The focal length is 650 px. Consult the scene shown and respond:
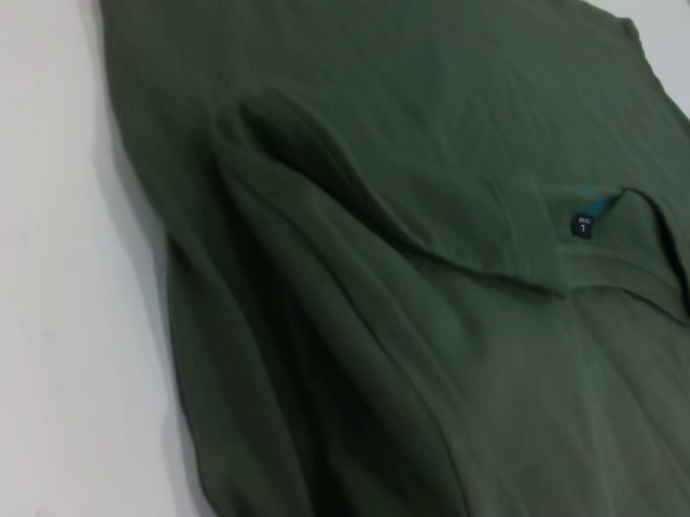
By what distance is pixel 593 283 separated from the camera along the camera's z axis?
1.130ft

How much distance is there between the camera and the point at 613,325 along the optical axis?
337 mm

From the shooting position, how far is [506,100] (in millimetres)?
404

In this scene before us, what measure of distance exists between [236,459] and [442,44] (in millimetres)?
290

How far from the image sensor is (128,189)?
21.7cm

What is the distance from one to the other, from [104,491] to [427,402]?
0.112m

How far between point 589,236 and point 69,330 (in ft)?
0.944

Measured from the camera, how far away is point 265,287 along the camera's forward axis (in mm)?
225

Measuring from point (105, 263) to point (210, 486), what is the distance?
7.2cm

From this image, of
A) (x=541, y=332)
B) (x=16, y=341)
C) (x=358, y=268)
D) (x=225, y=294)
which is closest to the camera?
(x=16, y=341)

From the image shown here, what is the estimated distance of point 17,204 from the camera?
0.633ft

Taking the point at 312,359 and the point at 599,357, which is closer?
the point at 312,359

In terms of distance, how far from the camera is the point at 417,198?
299 millimetres

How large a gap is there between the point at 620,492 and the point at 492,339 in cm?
8.1

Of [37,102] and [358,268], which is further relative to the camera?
[358,268]

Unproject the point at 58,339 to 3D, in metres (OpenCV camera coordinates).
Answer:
(-0.075, 0.021, 0.178)

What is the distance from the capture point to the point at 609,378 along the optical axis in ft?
1.017

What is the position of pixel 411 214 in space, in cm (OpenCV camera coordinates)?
(3.2, -2.1, 28.9)

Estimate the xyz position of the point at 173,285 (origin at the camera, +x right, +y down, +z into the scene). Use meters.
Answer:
(-0.052, 0.007, 0.207)

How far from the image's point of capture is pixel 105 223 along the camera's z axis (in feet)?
0.673

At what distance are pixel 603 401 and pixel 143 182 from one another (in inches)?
8.59

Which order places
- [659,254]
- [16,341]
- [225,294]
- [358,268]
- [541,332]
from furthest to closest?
1. [659,254]
2. [541,332]
3. [358,268]
4. [225,294]
5. [16,341]

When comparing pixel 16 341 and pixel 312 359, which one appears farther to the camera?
pixel 312 359
